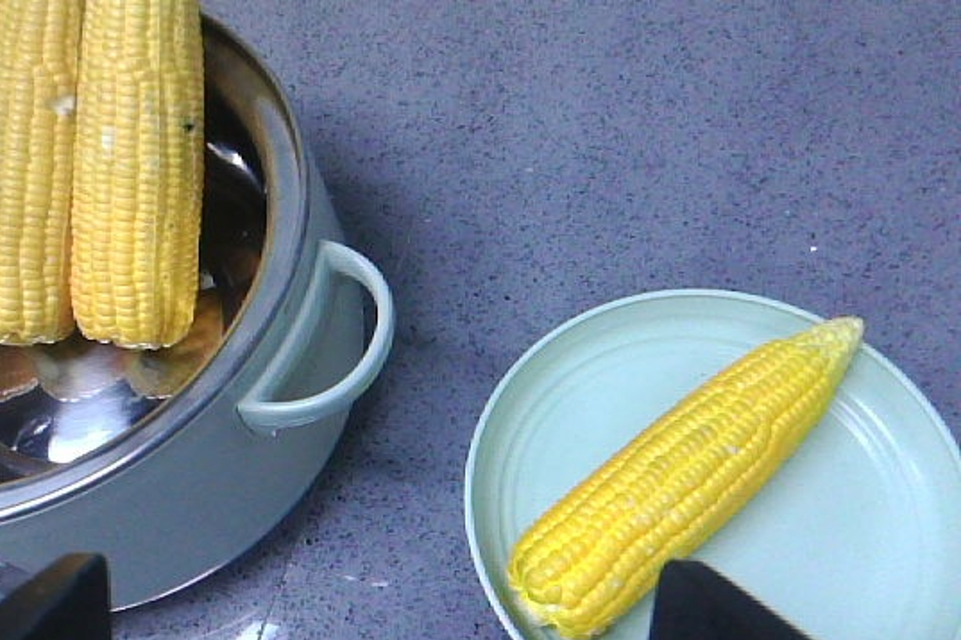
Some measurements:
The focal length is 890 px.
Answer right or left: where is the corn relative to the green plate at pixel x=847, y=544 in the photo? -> left
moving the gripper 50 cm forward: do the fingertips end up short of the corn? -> no
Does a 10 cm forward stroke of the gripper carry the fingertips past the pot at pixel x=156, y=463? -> no
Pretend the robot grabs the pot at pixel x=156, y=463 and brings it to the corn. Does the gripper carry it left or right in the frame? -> right
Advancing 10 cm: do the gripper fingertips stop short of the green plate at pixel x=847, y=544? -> yes
